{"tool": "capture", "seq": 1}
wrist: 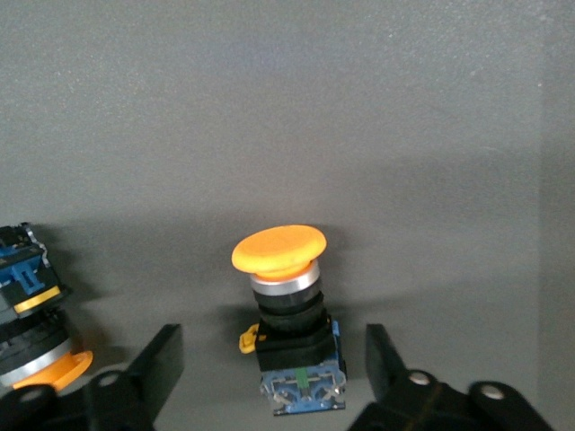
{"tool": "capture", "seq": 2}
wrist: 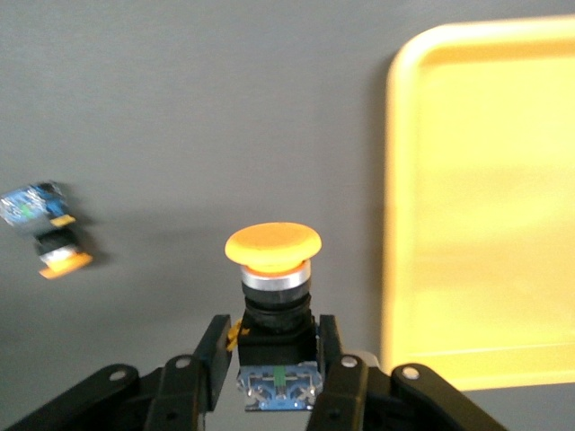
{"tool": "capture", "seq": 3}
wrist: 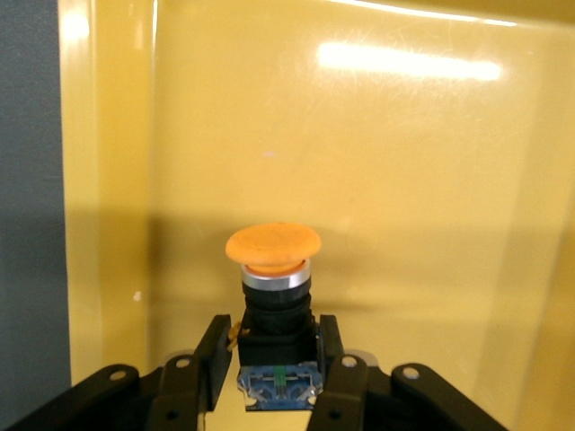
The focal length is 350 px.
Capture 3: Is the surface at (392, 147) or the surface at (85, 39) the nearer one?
the surface at (85, 39)

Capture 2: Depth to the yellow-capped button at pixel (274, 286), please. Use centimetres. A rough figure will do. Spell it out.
fourteen centimetres

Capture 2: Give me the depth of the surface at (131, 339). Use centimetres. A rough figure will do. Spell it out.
thirty-six centimetres

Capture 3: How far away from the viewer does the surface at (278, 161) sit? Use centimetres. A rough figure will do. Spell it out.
seventeen centimetres

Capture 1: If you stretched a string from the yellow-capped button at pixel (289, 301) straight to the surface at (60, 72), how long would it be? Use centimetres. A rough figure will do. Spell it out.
fourteen centimetres

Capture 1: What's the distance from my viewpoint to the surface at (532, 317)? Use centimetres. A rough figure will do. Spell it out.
seventeen centimetres

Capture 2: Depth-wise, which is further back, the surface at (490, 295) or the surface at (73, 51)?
the surface at (490, 295)

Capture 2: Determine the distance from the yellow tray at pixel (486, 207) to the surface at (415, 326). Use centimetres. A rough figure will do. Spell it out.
fourteen centimetres

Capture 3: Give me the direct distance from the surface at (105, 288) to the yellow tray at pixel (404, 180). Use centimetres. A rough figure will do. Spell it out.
fifteen centimetres

